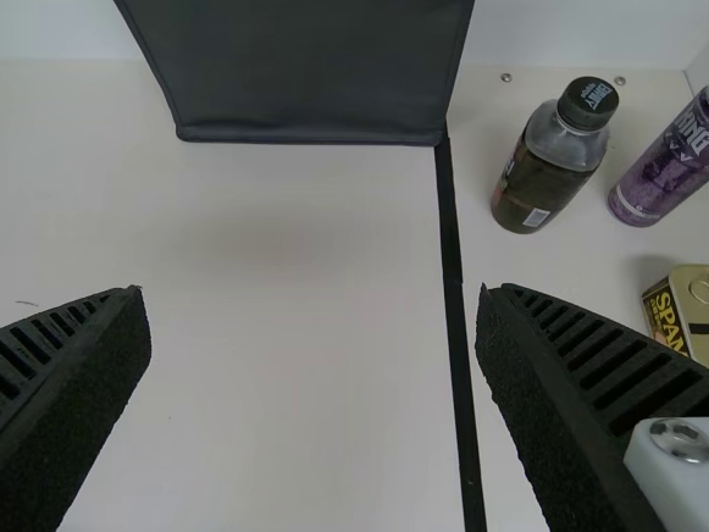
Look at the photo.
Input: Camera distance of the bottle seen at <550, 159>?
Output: Depth: 0.393m.
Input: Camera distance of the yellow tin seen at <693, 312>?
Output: Depth: 0.418m.
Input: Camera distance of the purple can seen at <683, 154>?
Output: Depth: 0.412m.
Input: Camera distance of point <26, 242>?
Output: Depth: 0.481m.
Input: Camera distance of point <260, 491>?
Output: Depth: 0.390m.
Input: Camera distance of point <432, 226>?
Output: Depth: 0.500m.
